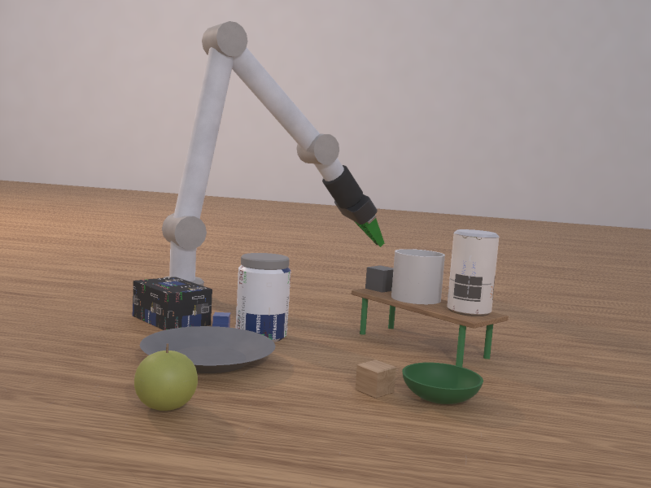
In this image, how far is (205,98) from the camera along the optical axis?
4.013ft

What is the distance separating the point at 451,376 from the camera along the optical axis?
33.23 inches

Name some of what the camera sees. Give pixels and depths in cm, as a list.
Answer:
- block [221, 320]: 104.0 cm
- jar [264, 294]: 97.9 cm
- mug [417, 276]: 100.4 cm
- can [473, 272]: 93.8 cm

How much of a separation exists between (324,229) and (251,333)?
1.668 m

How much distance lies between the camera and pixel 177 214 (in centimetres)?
123.3

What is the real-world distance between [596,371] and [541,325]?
10.41 inches

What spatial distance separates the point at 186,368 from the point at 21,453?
7.00 inches

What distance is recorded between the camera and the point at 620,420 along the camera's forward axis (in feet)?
2.529

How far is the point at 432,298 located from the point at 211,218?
1.889 metres

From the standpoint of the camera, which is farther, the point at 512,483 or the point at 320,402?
the point at 320,402

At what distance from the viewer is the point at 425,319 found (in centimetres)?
121.4

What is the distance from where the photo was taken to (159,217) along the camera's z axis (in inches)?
105.35

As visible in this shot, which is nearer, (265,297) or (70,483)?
(70,483)

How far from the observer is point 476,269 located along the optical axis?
3.074ft

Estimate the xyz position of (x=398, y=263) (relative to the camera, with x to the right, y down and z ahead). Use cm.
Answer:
(11.5, 3.0, 102.3)

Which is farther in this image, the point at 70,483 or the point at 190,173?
the point at 190,173

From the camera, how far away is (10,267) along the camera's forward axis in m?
1.452

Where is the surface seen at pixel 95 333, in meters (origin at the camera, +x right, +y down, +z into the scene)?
(-0.352, 0.136, 0.990)
